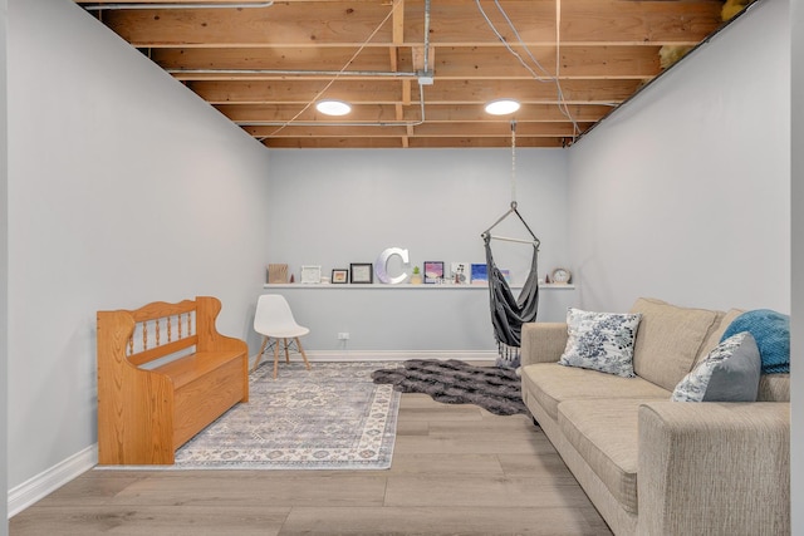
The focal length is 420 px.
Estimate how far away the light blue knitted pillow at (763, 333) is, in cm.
151.8
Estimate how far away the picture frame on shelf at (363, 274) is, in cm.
462.9
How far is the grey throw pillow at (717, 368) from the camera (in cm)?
140.1
